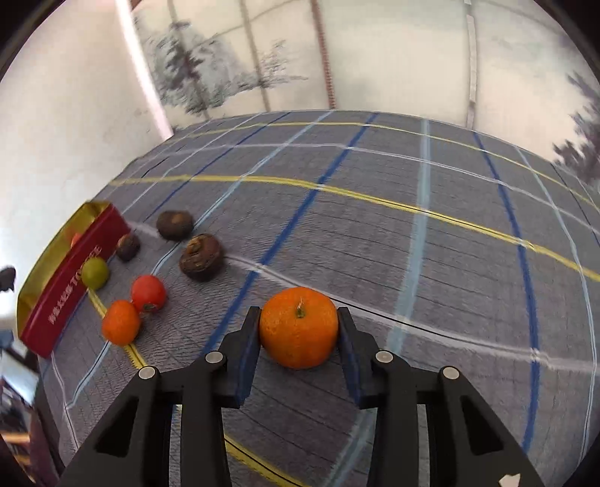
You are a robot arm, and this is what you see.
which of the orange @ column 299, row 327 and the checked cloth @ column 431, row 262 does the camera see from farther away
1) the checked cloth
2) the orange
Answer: 1
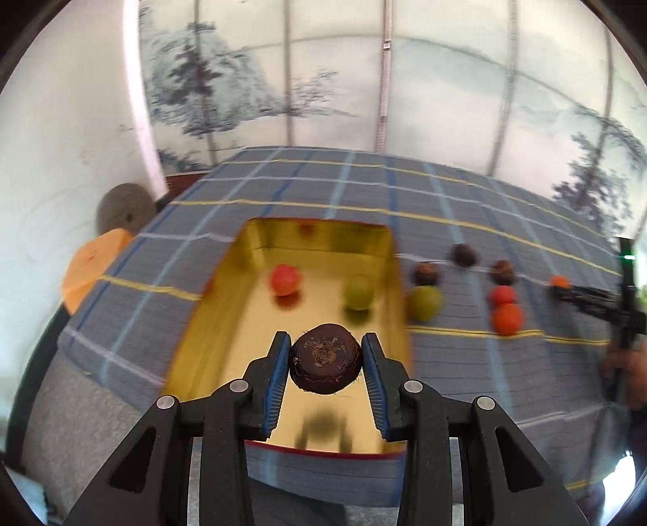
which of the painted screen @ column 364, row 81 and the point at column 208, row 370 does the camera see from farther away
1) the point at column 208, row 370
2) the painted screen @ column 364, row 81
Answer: 2
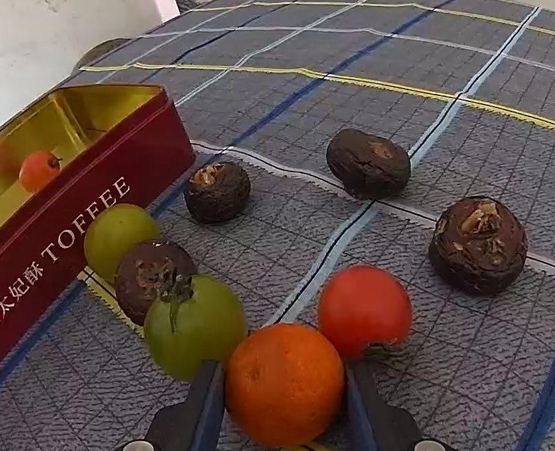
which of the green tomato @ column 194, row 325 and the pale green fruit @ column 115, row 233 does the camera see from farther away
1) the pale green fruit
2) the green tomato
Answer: 1
